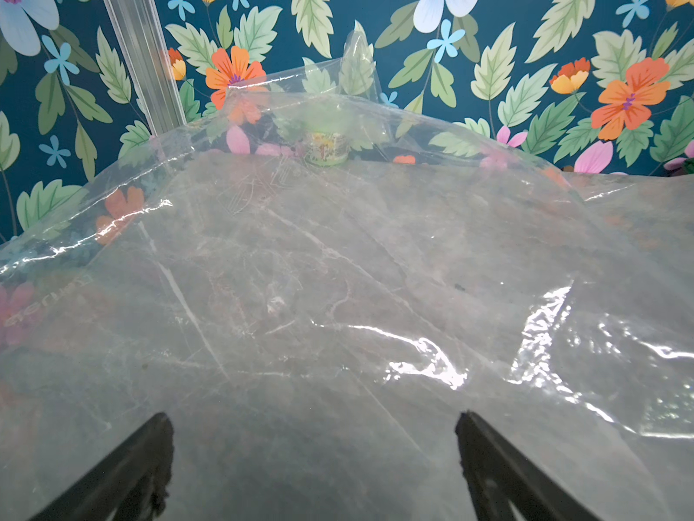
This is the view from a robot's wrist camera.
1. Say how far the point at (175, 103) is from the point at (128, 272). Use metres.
Somewhere around 0.27 metres.
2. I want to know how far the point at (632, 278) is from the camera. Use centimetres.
That's 27 centimetres.
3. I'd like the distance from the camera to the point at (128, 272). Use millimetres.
The point at (128, 272) sits about 240 millimetres away.
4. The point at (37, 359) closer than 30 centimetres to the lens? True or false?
True
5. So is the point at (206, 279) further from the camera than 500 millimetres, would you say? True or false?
False
